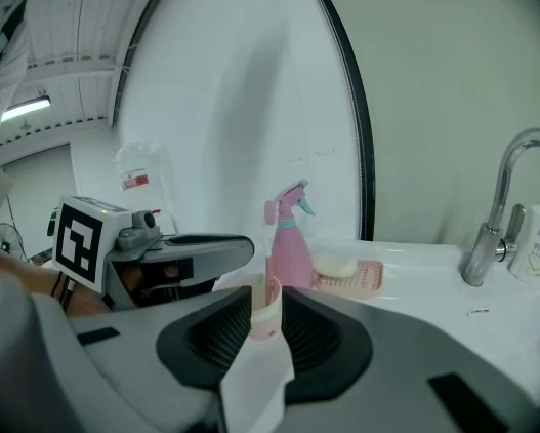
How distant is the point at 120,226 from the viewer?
114mm

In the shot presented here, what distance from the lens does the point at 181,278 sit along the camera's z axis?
116 millimetres

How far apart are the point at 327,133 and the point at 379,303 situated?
0.333 m

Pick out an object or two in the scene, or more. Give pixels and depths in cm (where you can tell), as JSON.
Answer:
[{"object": "thin pink stem", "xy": [271, 288]}, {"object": "small pale pink plastic cup", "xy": [266, 316], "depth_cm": 17.8}]

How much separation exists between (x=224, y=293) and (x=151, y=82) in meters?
1.414

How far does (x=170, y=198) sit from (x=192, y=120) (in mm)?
560

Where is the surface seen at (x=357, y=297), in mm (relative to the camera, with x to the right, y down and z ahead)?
(149, 138, 232)

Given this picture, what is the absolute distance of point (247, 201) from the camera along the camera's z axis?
0.488 metres

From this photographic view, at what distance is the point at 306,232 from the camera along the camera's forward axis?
0.396 m

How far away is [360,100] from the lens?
0.311 meters

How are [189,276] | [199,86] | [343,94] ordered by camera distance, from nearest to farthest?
[189,276], [343,94], [199,86]

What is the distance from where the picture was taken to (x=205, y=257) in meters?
0.126

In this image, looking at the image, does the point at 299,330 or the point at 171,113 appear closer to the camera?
the point at 299,330

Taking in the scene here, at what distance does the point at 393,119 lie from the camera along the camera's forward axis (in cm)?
29.5

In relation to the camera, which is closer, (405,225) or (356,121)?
(356,121)

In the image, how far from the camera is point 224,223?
60.0 cm

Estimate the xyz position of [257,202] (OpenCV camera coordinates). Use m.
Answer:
(-0.037, -0.041, 0.463)

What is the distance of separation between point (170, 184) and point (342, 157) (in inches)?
36.77
